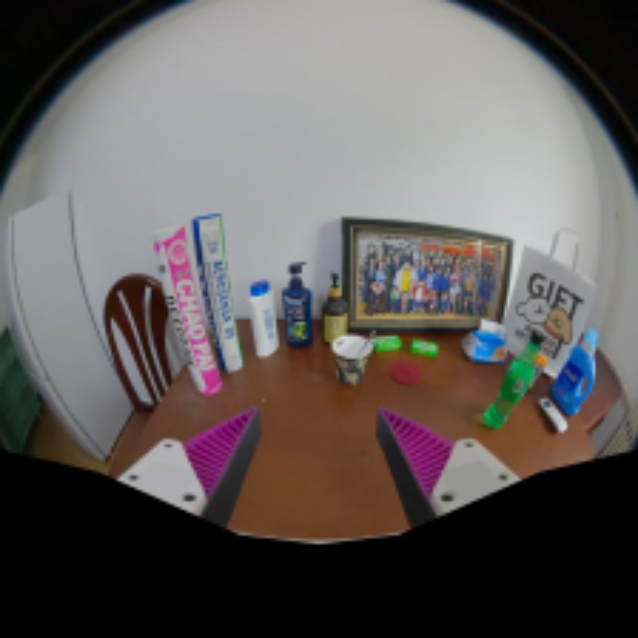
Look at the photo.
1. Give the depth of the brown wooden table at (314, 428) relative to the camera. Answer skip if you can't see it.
Approx. 18.8 inches.
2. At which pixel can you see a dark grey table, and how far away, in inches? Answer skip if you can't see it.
skip
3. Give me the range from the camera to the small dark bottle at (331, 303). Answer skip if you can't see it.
Approx. 26.6 inches.
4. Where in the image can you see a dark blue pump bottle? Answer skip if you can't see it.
(297, 306)
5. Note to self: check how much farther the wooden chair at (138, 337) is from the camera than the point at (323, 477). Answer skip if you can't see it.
Approx. 14.2 inches.
